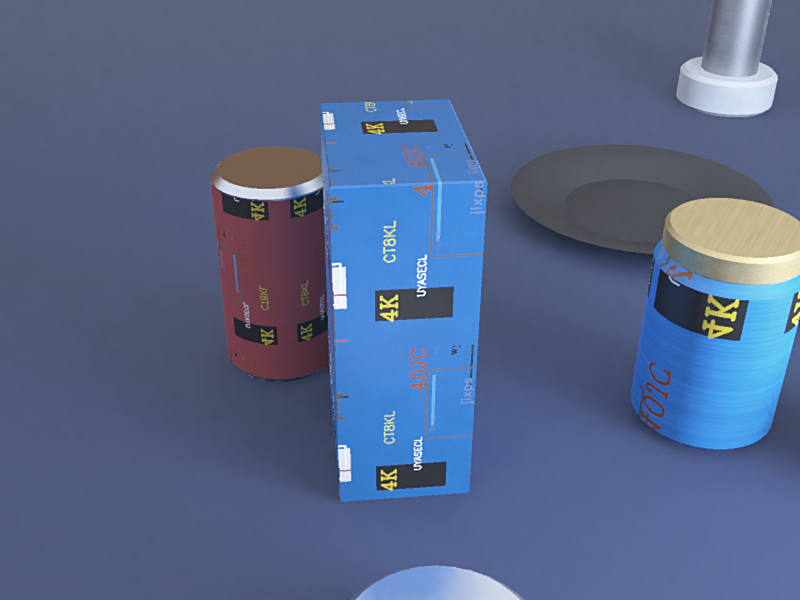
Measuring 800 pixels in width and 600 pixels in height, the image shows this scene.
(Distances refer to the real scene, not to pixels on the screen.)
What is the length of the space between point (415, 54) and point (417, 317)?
0.74 metres

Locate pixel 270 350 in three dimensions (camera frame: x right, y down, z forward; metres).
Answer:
(-0.073, 0.028, 0.540)

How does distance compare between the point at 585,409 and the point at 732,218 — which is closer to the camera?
the point at 732,218

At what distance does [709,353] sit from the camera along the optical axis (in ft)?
1.54

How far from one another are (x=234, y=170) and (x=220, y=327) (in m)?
0.13

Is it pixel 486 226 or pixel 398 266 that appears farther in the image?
pixel 486 226

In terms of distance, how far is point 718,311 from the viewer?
0.46 meters

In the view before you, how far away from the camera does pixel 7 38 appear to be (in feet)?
3.77

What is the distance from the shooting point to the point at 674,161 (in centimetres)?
80.4

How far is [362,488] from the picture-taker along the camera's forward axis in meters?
0.47

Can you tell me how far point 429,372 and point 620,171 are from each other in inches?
16.85

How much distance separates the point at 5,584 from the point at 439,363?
8.50 inches

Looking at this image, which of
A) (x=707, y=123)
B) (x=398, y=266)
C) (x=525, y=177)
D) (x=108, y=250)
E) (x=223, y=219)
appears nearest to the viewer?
(x=398, y=266)

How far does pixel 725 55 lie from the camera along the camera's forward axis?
92.4cm

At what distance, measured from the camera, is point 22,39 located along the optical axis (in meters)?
1.15

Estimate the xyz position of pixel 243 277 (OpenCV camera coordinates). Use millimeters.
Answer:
(-85, -12, 520)

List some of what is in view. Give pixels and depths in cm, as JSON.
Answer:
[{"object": "plate", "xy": [622, 191], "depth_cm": 77.6}, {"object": "box", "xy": [402, 295], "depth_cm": 41.3}]

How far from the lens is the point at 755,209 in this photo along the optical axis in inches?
19.29
